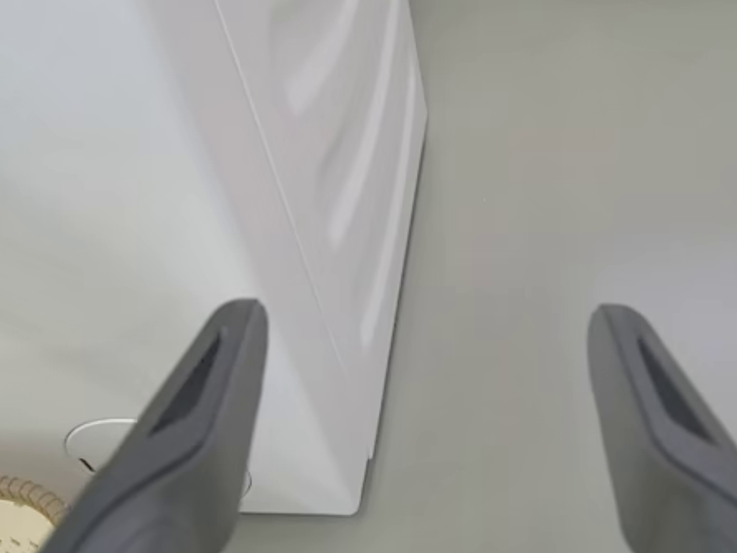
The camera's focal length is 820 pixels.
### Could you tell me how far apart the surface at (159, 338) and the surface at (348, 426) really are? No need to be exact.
135 millimeters.

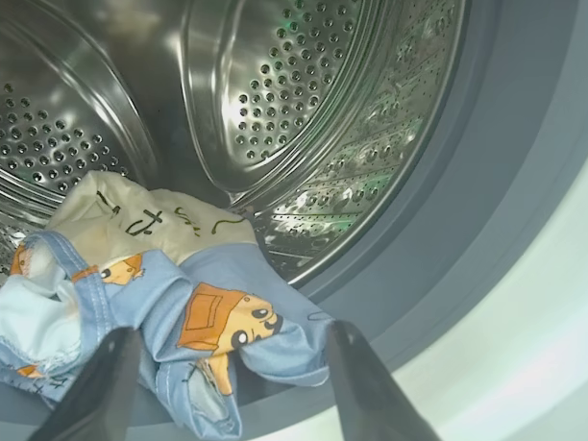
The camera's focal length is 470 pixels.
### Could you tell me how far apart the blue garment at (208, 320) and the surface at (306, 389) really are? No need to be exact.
53 millimeters.

